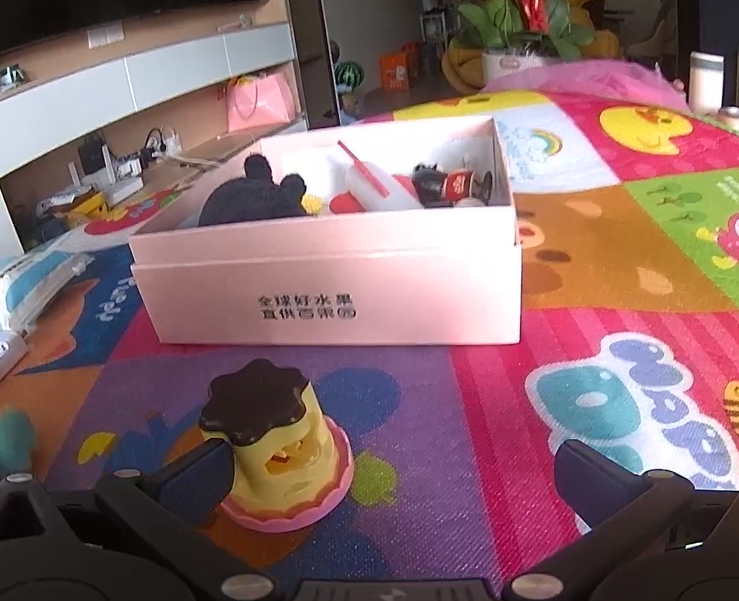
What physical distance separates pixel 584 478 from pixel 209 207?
25.2 cm

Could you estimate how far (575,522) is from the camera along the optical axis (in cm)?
14.1

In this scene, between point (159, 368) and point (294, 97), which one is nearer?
point (159, 368)

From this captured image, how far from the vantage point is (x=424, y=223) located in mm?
204

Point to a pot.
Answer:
[515, 65]

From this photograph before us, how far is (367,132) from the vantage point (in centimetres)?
37.1

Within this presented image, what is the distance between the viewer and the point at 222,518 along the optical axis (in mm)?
166

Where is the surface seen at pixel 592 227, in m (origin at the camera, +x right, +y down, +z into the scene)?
(0.170, -0.057, 0.347)

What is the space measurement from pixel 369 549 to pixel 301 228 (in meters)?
0.14

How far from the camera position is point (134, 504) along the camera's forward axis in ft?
0.24

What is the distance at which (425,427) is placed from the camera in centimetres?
19.2

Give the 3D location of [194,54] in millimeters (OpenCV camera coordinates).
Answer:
(-679, -949, 1644)

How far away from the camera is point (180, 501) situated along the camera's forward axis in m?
0.09

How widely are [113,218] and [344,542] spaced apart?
1.540 ft

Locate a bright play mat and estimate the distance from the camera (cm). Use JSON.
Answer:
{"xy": [683, 277], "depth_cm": 28.5}

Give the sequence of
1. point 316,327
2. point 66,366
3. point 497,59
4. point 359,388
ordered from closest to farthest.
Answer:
point 359,388 → point 316,327 → point 66,366 → point 497,59

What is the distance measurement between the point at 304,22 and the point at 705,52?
2.02 m

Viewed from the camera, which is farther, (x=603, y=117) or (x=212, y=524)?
(x=603, y=117)

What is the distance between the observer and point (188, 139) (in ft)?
6.82
